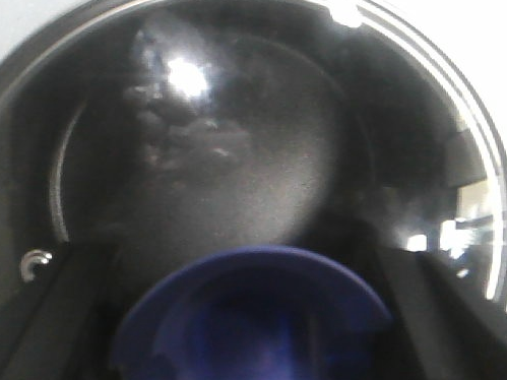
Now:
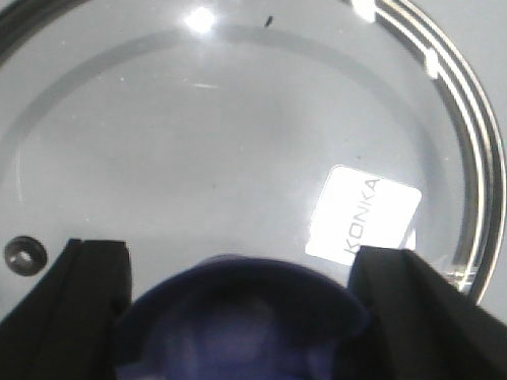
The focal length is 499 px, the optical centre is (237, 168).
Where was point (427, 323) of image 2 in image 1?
on the gripper
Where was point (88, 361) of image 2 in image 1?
on the gripper
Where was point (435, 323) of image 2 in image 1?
on the gripper
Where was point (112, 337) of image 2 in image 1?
on the gripper
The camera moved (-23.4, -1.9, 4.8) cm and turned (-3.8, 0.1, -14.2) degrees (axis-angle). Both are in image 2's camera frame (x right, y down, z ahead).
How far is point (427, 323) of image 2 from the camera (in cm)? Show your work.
Same point in image 1: it moves with the camera, so can't triangulate
Depth ≈ 9.2 cm
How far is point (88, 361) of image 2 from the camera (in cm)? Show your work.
Same point in image 1: it moves with the camera, so can't triangulate
Depth ≈ 8.0 cm
